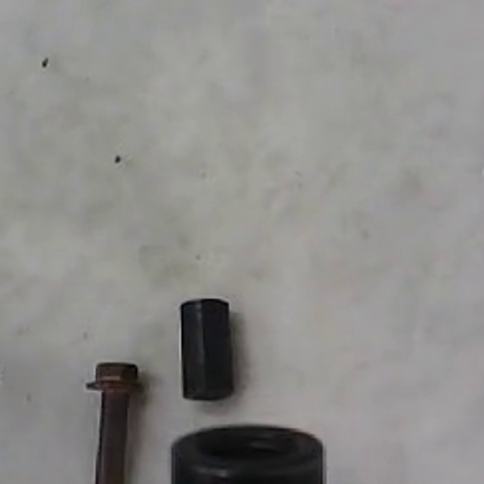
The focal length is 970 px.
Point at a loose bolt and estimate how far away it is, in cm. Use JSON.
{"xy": [114, 445], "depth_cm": 36.0}
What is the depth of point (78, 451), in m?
0.368
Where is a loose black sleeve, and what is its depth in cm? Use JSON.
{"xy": [202, 351], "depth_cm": 35.0}
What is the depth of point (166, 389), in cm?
36.4
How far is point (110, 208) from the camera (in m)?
0.390
